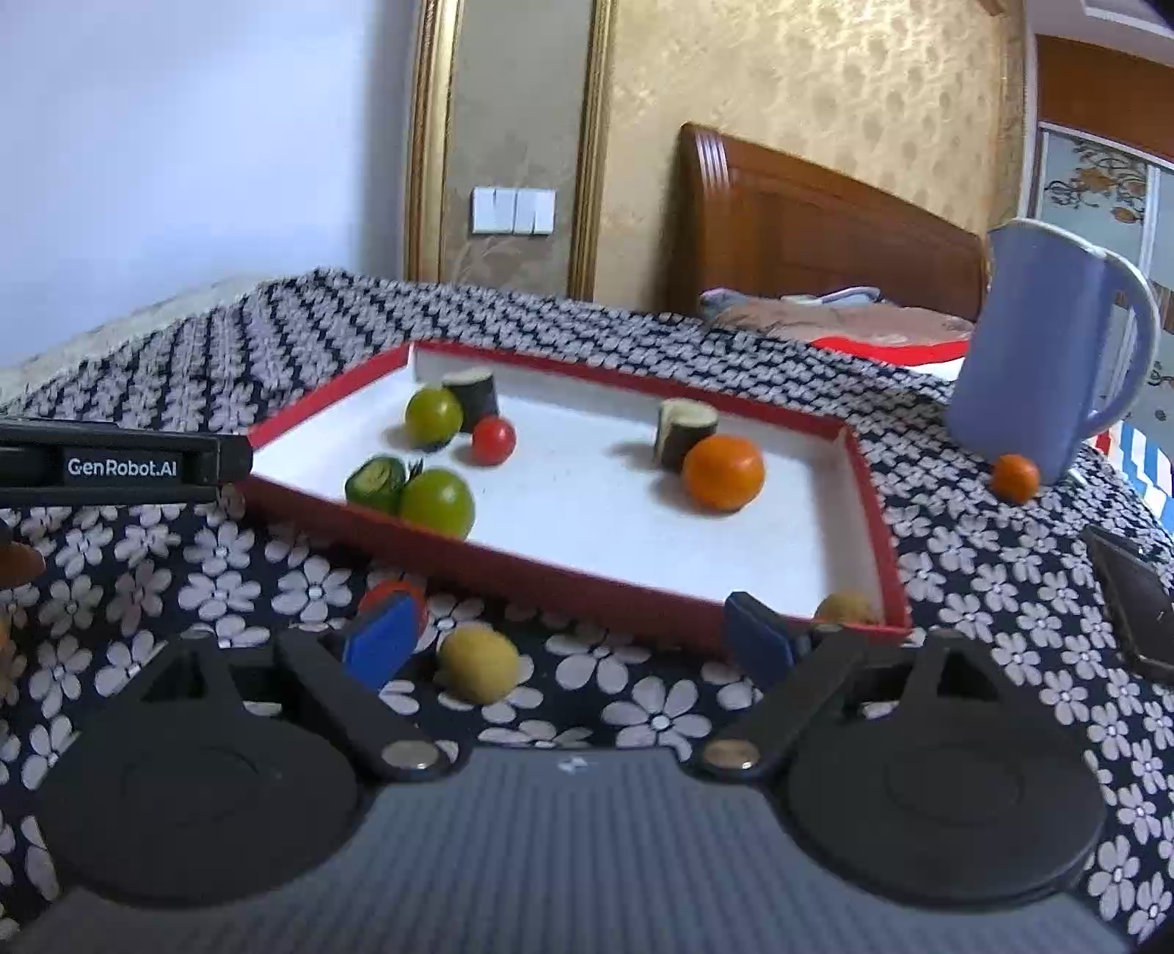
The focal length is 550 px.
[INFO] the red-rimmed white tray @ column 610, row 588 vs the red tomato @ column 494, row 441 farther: the red tomato
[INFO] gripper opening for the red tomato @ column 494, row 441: 26 millimetres
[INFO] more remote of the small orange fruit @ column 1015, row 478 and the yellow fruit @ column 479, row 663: the small orange fruit
